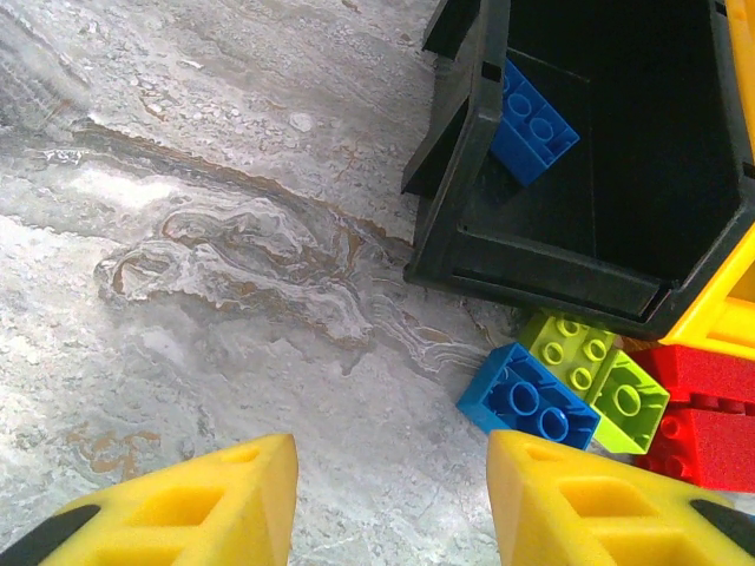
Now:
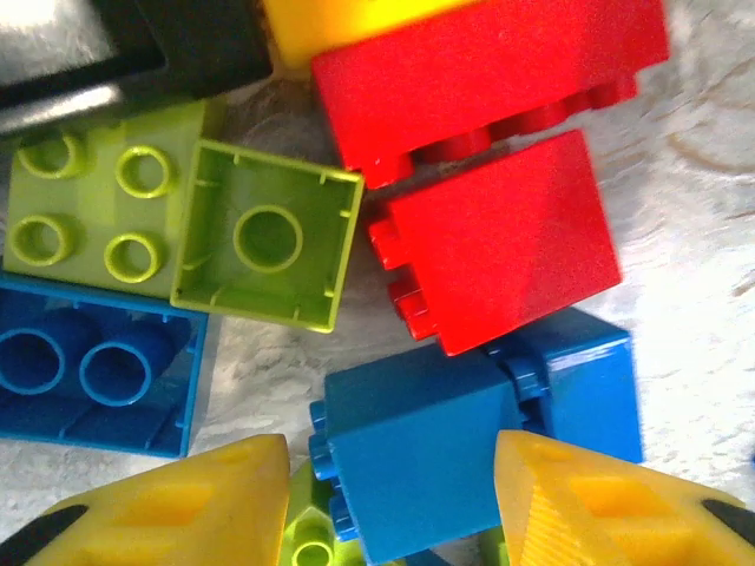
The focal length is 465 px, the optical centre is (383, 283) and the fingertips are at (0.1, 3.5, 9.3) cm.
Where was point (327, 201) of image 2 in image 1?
[653, 397]
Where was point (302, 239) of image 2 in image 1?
[639, 408]
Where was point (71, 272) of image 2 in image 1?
[555, 371]
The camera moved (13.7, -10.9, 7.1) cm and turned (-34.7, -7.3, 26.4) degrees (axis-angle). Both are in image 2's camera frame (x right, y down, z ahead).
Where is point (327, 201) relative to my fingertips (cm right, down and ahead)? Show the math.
Same point in image 1: (653, 397)
Lens distortion: small
With the camera's turn undone = (653, 397) rotated by (34.7, 7.3, -26.4) degrees = (738, -76)
Disparity in x = 738 - 327 = 411 px
Pixels from centre = 738 - 383 = 355 px
Depth = (focal length · move right - pixels from centre · move ahead) / disparity = (465 · 13.7 - 355 · 7.1) / 411 = (6370.5 - 2520.5) / 411 = 3850 / 411 = 9.4 cm
Right of the camera = (x - centre x) · depth / focal length = (327 - 383) · 9.4 / 465 = -1.1 cm
Down from the camera = (y - centre y) · depth / focal length = (201 - 283) · 9.4 / 465 = -1.7 cm
From the fingertips = (right, down, depth) - fingertips = (-1.1, -1.7, 9.4) - (0.1, 3.5, 9.3) = (-1.2, -5.2, 0.1) cm
Between the fingers? no
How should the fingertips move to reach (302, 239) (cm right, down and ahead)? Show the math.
Same point in image 1: (639, 408)
Lens distortion: small
With the camera's turn undone = (639, 408) rotated by (34.7, 7.3, -26.4) degrees = (720, -51)
Disparity in x = 720 - 302 = 418 px
Pixels from centre = 720 - 383 = 337 px
Depth = (focal length · move right - pixels from centre · move ahead) / disparity = (465 · 13.7 - 337 · 7.1) / 418 = (6370.5 - 2392.7) / 418 = 3977.8 / 418 = 9.5 cm
Right of the camera = (x - centre x) · depth / focal length = (302 - 383) · 9.5 / 465 = -1.7 cm
Down from the camera = (y - centre y) · depth / focal length = (239 - 283) · 9.5 / 465 = -0.9 cm
From the fingertips = (right, down, depth) - fingertips = (-1.7, -0.9, 9.5) - (0.1, 3.5, 9.3) = (-1.8, -4.4, 0.2) cm
Between the fingers? no
